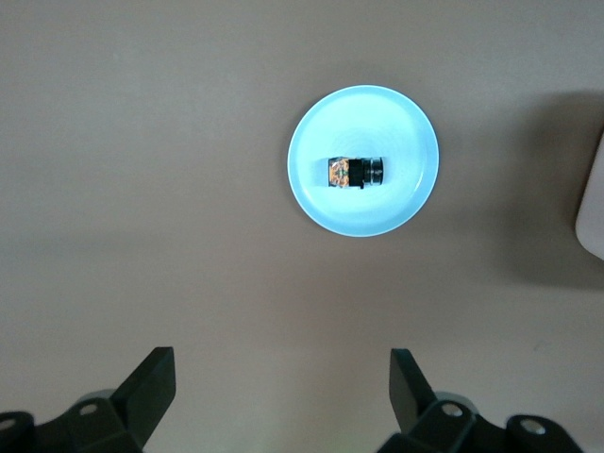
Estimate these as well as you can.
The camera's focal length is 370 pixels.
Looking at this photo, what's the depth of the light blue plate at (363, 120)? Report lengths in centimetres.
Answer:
about 44.9 cm
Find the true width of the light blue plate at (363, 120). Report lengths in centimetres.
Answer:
about 18.6 cm
